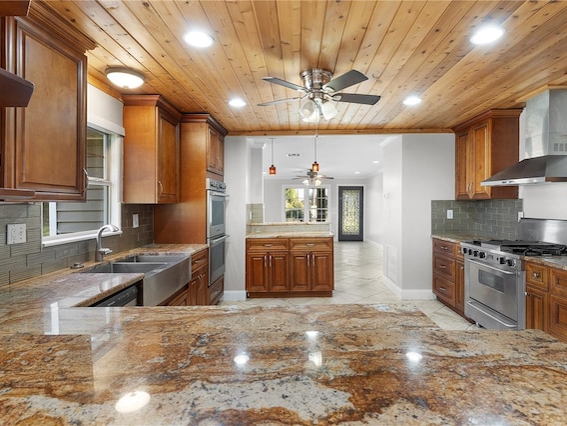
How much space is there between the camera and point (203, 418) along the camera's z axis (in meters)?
0.57

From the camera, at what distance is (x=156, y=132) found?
3.03 meters

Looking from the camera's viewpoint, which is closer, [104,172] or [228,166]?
[104,172]

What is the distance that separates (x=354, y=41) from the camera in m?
1.99

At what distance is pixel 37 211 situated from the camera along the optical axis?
2.07 m

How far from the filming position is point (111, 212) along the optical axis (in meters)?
2.96

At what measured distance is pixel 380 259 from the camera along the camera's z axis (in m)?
7.39

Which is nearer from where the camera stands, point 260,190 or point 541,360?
point 541,360

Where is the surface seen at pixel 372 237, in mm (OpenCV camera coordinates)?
(3027, 824, 10270)

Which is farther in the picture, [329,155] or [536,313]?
[329,155]

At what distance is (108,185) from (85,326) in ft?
7.14

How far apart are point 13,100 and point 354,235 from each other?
1051 cm

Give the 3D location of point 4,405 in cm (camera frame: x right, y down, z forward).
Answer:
(-54, 38, 62)

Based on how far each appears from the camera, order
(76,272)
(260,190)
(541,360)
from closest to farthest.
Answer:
(541,360) → (76,272) → (260,190)

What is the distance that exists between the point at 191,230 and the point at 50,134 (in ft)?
6.52

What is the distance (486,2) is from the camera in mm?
1589

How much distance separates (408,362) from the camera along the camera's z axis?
77 cm

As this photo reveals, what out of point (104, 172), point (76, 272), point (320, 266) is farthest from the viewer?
point (320, 266)

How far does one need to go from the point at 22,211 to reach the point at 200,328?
1672mm

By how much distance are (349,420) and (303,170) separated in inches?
349

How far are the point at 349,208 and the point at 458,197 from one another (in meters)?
6.90

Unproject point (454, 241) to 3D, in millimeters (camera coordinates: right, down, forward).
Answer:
(2052, 340, 3604)

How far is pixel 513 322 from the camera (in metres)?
2.64
